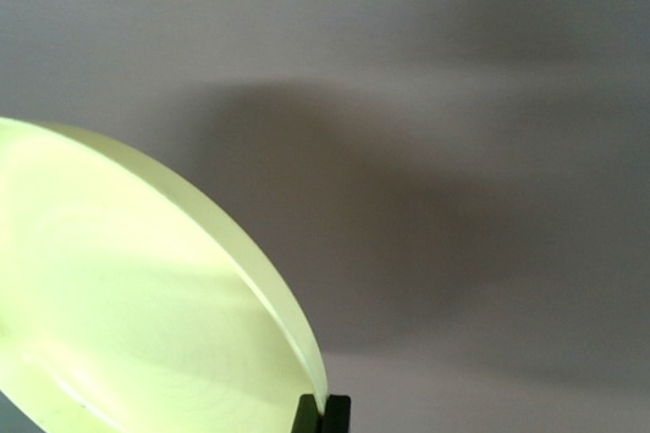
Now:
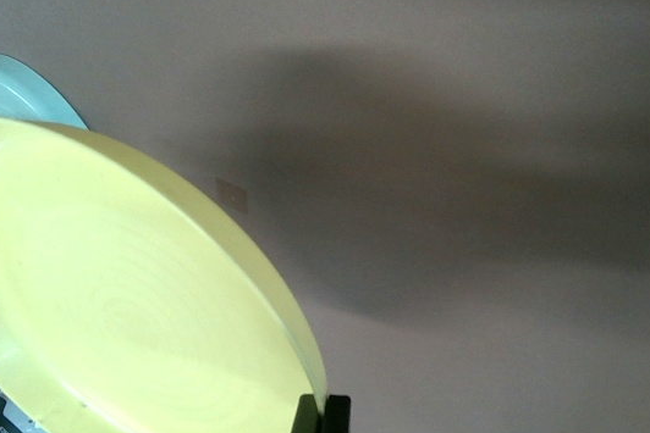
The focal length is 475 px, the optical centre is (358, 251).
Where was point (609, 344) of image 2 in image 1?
[399, 363]
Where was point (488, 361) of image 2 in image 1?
hidden
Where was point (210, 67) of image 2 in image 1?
hidden
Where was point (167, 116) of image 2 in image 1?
hidden
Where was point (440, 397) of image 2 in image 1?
hidden
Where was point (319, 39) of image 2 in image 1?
[140, 127]
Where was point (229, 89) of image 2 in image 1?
hidden
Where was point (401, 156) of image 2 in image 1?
hidden
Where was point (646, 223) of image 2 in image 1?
[402, 265]
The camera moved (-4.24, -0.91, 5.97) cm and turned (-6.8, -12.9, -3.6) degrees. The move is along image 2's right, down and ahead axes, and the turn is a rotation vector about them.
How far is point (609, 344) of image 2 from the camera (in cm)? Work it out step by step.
In image 1: (399, 363)
Lens distortion: small
Without the rotation = (399, 363) rotated by (6.8, 12.9, 3.6) degrees = (503, 314)
Parallax in x = 503 - 609 = -106 px
Pixels from centre = 503 - 358 = 145 px
Depth = (focal length × move right - pixels from centre × move ahead) / parallax = (475 × (-4.24) - 145 × 5.97) / (-106) = (-2014 - 865.65) / (-106) = -2879.65 / (-106) = 27.2 cm
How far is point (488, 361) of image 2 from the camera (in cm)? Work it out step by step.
In image 1: hidden, so can't triangulate
Depth by eye ≈ 32.4 cm
